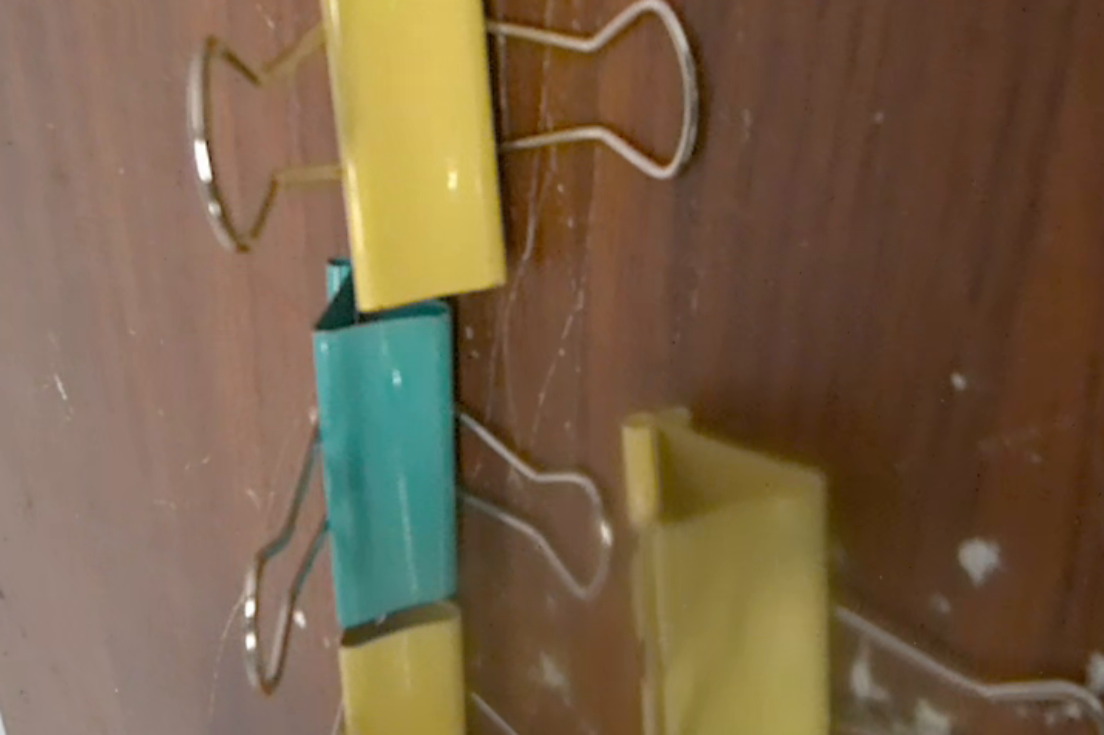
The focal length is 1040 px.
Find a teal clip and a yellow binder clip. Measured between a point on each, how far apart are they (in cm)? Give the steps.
Teal clip: at (380, 352), depth ~ 15.8 cm
Yellow binder clip: at (400, 37), depth ~ 13.3 cm
Offset in the image plane ~ 4.1 cm
Depth offset = 15.8 - 13.3 = 2.5 cm
Distance = sqrt(offset in the image plane**2 + depth offset**2) = sqrt(4.1**2 + 2.5**2) = 4.8 cm
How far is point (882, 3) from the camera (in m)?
0.102
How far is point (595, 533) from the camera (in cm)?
15.4
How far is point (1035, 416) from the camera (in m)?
0.101
